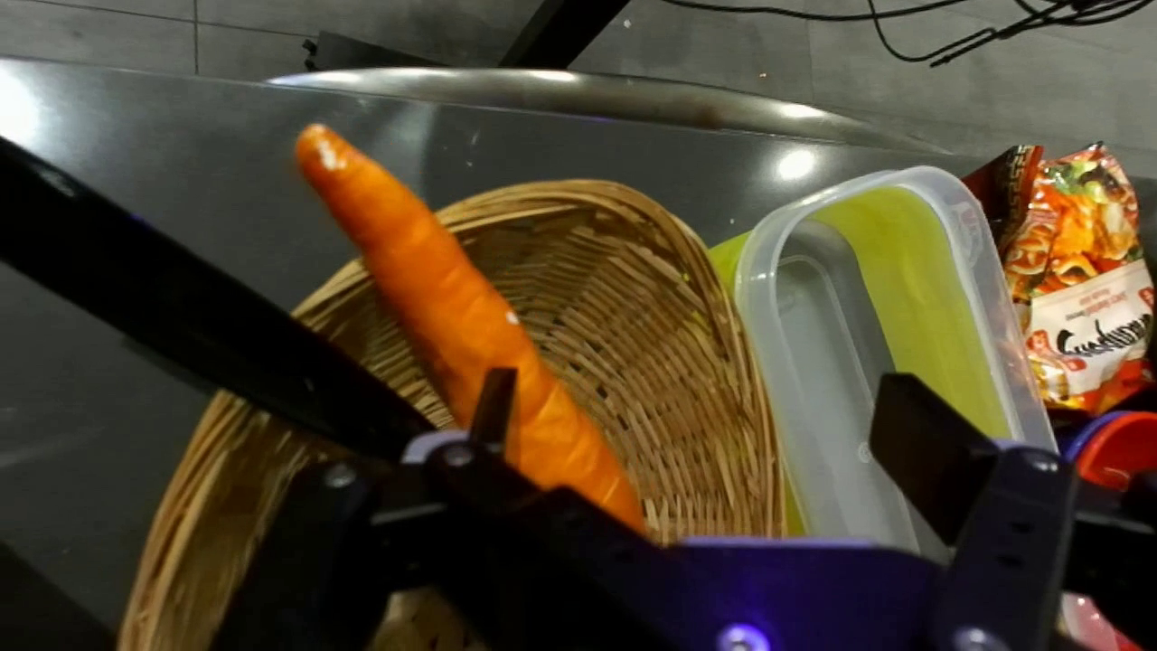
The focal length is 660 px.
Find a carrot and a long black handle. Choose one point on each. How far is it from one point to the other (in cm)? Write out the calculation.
Carrot: pixel (506, 353), depth ~ 15.9 cm
Long black handle: pixel (182, 294), depth ~ 14.4 cm
Difference across the image ~ 7.0 cm
Depth difference = 15.9 - 14.4 = 1.5 cm
Distance = sqrt(difference across the image**2 + depth difference**2) = sqrt(7.0**2 + 1.5**2) = 7.2 cm
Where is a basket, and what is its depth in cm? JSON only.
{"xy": [651, 362], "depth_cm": 22.8}
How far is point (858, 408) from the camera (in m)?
0.310
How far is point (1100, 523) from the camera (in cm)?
10.9
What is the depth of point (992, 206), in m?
0.307
